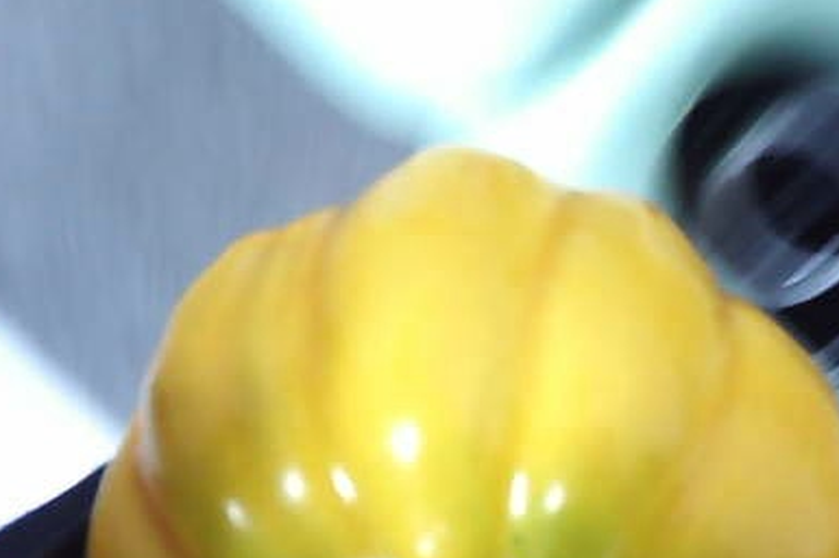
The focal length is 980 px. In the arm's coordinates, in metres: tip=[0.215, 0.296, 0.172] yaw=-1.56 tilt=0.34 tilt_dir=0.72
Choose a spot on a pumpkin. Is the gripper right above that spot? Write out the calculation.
Pumpkin: pixel (484, 478)
Going straight down, the gripper lands at: (487, 468)
Gap right in the image ≈ 0.009 m
Gap up in the image ≈ 0.016 m
Image right, in the arm's axes = (cos(yaw), sin(yaw)) = (cos(-1.56), sin(-1.56)) = (0.011, -1.000)
Image up, in the arm's axes = (-sin(yaw), cos(yaw)) = (1.000, 0.011)
Move = gap right × image right + gap up × image up = 0.009 × (0.011, -1.000) + 0.016 × (1.000, 0.011) = (0.016, -0.009) m
Goal = tip + move = (0.215, 0.296) + (0.016, -0.009) = (0.231, 0.287) m
Distance to move = √(0.016² + (-0.009)²) = 0.018 m
Lined up (within 0.02 m)? 0.018 < 0.02, so yes
